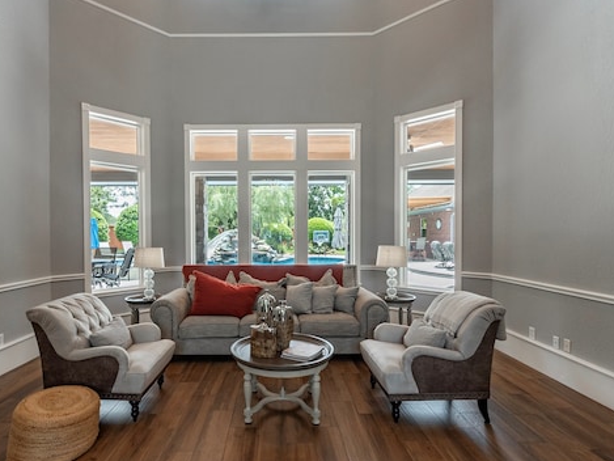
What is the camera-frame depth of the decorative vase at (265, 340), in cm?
279.7
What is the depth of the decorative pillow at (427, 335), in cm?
296.4
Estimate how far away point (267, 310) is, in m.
2.936
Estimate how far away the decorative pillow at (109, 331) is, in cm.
303.3
